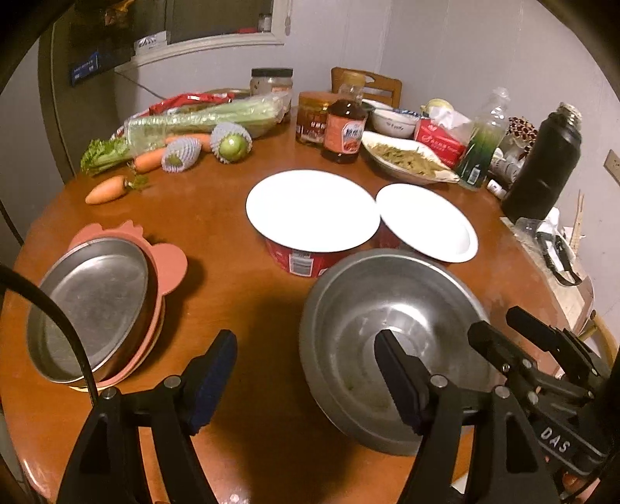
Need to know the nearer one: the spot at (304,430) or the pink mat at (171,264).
spot at (304,430)
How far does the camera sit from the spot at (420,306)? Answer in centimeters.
18.1
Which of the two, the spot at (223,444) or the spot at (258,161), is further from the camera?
spot at (258,161)
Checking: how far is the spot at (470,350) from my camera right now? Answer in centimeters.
14.5
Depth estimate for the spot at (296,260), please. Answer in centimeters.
18.3
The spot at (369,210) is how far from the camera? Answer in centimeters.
19.2
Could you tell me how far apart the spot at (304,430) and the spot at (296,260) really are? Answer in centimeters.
12.4
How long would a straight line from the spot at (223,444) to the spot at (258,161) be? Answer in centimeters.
35.6
